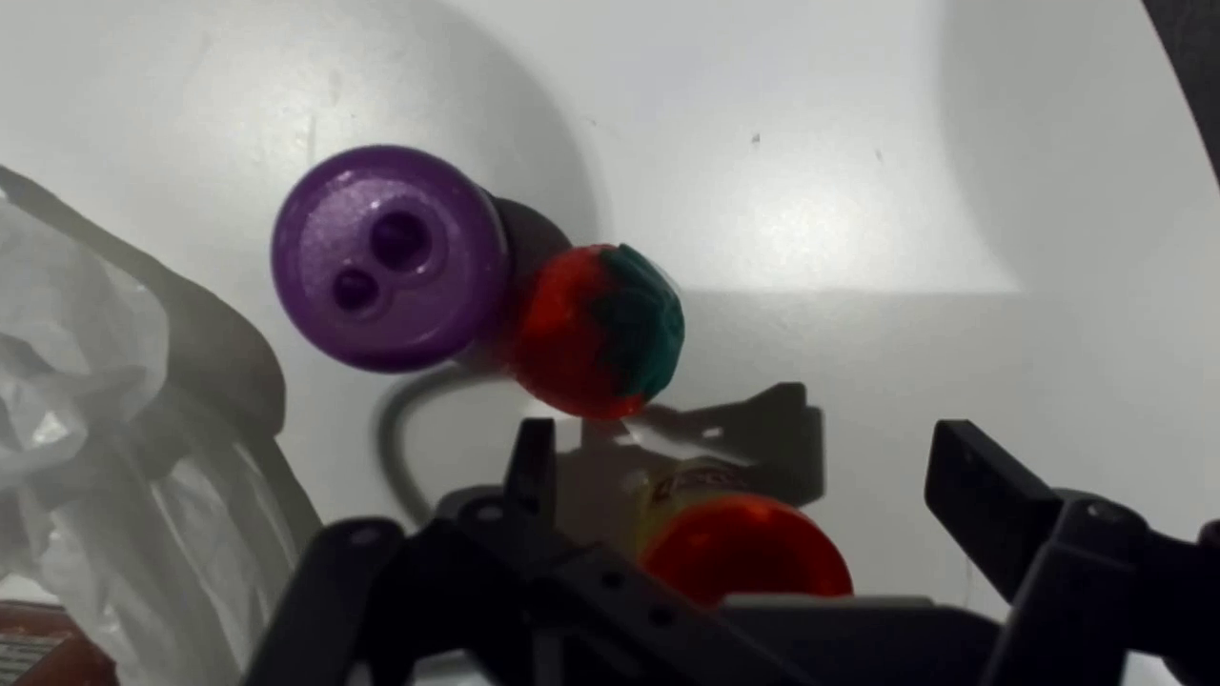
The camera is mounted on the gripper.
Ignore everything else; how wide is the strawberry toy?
roughly 3.9 centimeters

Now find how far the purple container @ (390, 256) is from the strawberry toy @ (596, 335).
4.6 centimeters

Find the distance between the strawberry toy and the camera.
Close to 15.4 centimeters.

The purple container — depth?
Approximately 13.4 centimeters.

